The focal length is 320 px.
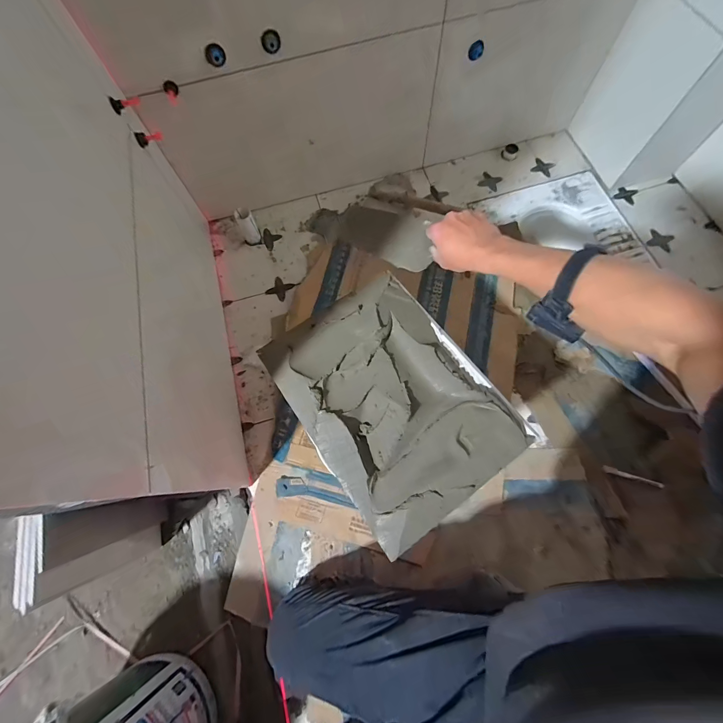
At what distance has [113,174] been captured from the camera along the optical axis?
0.591 metres

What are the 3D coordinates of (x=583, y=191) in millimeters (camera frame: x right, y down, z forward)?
(740, -567, 1075)

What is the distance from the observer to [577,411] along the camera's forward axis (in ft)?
2.725

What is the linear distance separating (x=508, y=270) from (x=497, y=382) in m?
0.527

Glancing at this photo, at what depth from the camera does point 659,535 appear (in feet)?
2.324

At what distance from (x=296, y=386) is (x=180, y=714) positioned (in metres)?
0.645

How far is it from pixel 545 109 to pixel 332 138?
2.729ft

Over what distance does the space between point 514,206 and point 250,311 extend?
92.5cm

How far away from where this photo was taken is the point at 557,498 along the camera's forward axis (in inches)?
30.69

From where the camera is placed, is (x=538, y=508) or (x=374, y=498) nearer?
(x=374, y=498)

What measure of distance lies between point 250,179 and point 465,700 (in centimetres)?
132.3

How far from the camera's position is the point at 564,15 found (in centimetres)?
100.9

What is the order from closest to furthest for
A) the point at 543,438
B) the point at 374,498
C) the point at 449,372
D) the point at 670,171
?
the point at 374,498 → the point at 449,372 → the point at 543,438 → the point at 670,171

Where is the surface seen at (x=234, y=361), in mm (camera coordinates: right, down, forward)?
(-364, 1, 920)

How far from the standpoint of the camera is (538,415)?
83.0 centimetres

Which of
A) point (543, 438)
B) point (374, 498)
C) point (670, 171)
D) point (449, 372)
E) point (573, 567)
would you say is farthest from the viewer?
point (670, 171)

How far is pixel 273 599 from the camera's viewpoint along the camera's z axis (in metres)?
0.712

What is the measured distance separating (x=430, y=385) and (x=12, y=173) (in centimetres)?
67.3

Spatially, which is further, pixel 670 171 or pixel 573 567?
pixel 670 171

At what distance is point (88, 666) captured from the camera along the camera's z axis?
0.708 m

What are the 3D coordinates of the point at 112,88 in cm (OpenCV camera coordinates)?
(-52.5, -57.6, 67.8)

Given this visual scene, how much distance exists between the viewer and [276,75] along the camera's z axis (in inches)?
36.57
